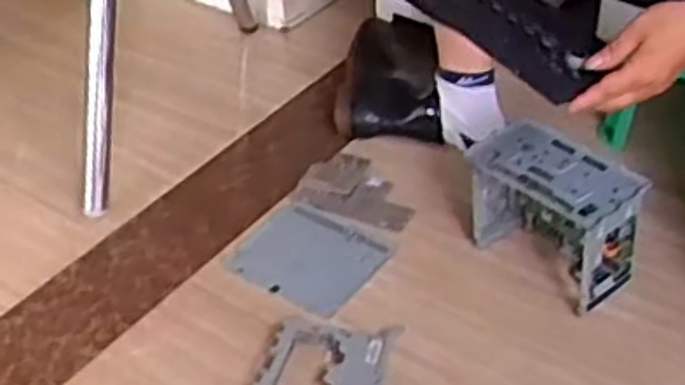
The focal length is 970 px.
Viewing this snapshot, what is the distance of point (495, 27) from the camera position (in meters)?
0.919

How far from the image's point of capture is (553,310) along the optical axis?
1.129 m

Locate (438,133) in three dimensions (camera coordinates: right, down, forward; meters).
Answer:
(0.127, -0.078, 1.285)

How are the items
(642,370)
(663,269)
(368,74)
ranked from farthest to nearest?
(368,74)
(663,269)
(642,370)

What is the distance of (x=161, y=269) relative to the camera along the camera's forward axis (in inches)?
47.63

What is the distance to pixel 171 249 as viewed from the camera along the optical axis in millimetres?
1233

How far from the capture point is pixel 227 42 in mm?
1593

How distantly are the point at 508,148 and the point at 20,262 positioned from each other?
2.050ft

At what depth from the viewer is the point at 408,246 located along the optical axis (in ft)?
3.950

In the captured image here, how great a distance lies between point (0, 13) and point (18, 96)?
1.062ft

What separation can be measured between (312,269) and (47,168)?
433mm

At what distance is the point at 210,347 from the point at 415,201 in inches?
13.04

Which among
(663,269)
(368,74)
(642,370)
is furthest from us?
(368,74)

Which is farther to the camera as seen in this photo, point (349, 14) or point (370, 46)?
point (349, 14)

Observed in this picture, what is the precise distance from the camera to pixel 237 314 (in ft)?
3.791

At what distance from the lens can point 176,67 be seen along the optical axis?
1665 millimetres

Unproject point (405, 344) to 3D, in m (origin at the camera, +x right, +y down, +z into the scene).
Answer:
(0.071, 0.172, 1.101)

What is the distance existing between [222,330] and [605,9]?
67.9 centimetres

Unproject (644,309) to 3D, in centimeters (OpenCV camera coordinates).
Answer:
(35.2, 13.6, 112.9)

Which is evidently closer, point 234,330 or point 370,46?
point 234,330

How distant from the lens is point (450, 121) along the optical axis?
1272mm

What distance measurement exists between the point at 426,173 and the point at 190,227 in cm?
31.6

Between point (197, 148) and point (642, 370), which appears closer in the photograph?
point (642, 370)
